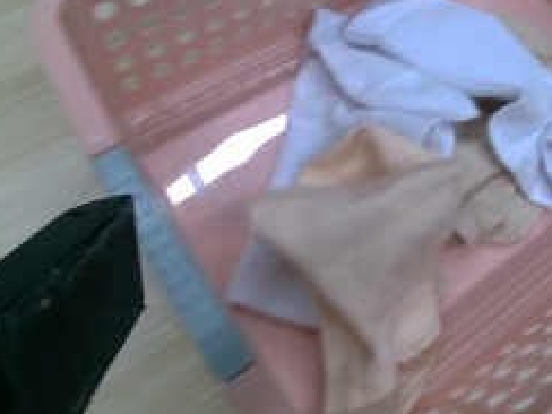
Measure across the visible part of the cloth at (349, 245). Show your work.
Physical span ≈ 12.1 cm
Endpoints: (323, 409), (369, 130)
Span in the image = sqrt((369 - 323)^2 + (409 - 130)^2) = 283 px
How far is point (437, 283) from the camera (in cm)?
22.8
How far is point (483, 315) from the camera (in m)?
0.24
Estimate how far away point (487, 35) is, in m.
0.27
